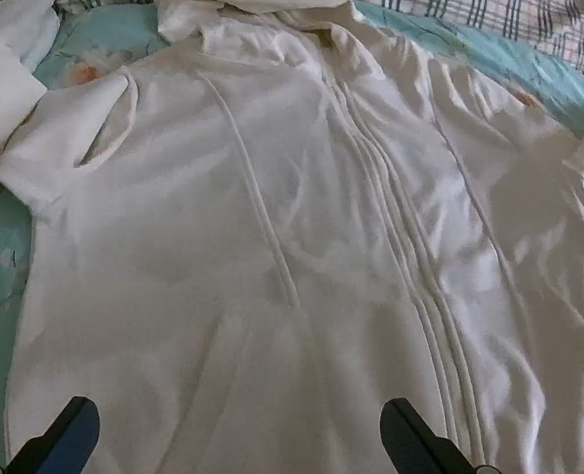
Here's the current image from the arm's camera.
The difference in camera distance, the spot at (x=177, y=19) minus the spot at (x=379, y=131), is 4.3 in.
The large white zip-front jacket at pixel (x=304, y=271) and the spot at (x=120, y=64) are 13.7 in apart.
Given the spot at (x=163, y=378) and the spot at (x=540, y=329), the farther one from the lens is the spot at (x=540, y=329).
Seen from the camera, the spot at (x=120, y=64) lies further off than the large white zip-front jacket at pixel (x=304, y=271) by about 5.5 in.
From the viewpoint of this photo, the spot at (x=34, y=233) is 8.5 in away.
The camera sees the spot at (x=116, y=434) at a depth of 5.6 in.
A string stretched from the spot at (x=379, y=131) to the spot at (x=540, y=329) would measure 8.7 in.
